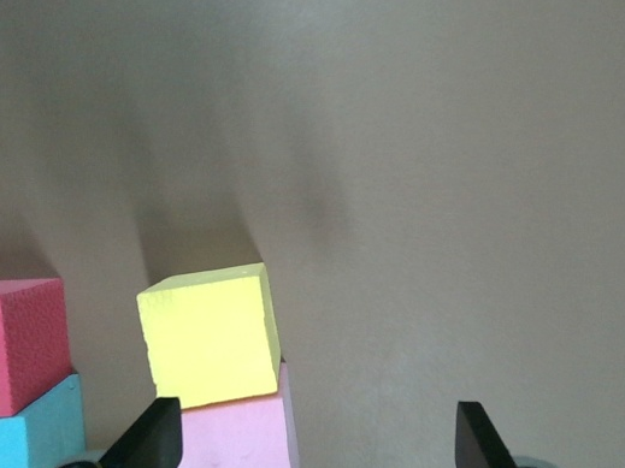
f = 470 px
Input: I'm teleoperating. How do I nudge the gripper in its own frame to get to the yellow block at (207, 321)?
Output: 57mm left; 22mm up; 59mm forward
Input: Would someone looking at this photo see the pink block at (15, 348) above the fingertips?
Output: Yep
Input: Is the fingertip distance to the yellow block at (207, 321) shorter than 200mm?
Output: Yep
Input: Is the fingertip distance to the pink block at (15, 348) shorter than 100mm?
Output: Nope
